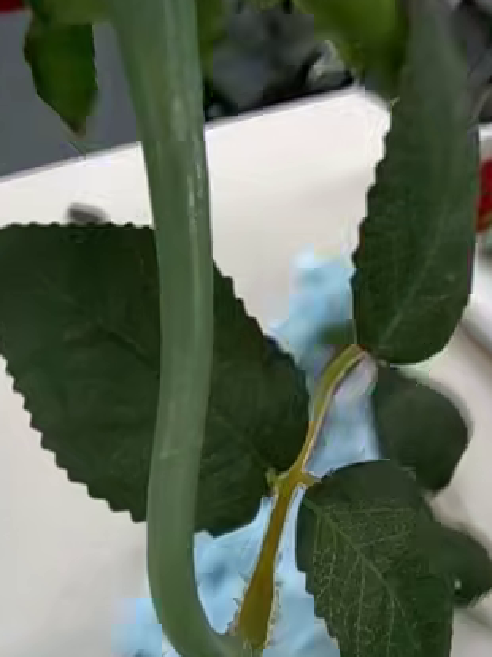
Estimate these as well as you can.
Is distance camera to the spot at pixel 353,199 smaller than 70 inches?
yes
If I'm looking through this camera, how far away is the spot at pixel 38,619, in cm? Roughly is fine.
33 centimeters
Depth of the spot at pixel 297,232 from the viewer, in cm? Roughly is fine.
71 centimeters
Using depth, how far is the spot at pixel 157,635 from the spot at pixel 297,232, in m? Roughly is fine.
0.48 meters
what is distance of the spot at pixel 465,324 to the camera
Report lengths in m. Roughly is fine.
0.69 meters
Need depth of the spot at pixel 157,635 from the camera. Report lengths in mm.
320 millimeters
